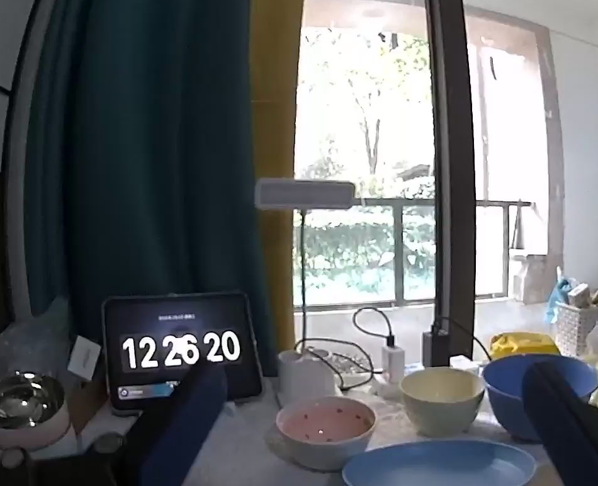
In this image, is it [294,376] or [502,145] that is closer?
[294,376]

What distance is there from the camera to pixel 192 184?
0.613m

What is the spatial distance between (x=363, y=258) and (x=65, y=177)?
1843 mm

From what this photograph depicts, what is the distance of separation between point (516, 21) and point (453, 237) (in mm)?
2135

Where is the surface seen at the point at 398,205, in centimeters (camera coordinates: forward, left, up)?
(219.7, -57.5, 22.2)

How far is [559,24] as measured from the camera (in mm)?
1756

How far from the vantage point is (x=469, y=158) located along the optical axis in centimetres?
73.7

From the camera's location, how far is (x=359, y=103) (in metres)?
1.807

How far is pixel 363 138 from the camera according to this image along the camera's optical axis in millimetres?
1811

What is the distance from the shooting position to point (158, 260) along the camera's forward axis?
62.2 centimetres

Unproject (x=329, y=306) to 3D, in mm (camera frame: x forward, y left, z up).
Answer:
(2256, -177, -372)

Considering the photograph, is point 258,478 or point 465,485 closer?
point 465,485

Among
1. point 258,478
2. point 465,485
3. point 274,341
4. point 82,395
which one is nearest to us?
point 465,485

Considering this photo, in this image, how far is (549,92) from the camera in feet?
6.538

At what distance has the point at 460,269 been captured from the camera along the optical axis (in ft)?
2.459

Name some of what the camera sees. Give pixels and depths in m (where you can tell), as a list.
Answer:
- tablet clock (174, 350): 0.564 m
- large blue bowl (505, 388)
- blue oval dish (439, 479): 0.350 m
- pale green bowl (442, 397)
- pink dotted bowl (325, 422): 0.463 m
- steel cup (20, 400)

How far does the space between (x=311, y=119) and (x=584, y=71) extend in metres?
1.918

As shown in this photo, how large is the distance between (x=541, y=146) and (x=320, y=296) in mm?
1700
